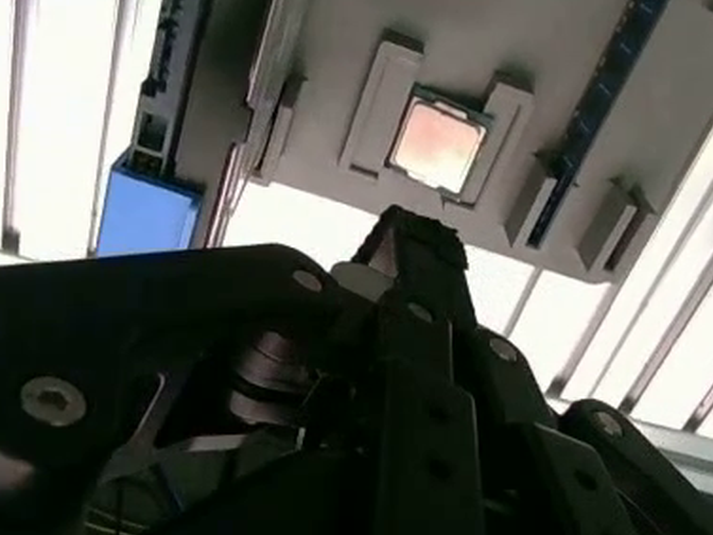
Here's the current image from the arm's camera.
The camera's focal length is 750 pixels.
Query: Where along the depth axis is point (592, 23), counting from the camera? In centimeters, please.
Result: 29.2 cm
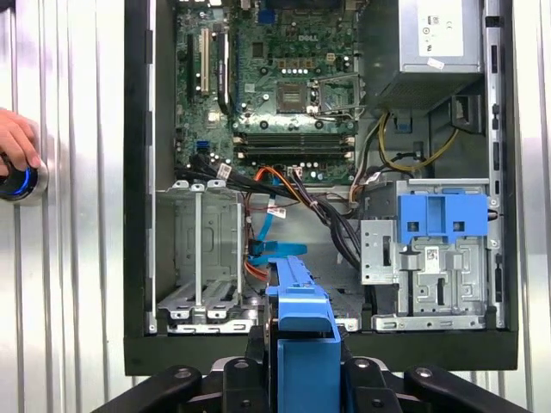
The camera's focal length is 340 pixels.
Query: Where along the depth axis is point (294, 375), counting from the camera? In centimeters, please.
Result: 11.2 cm
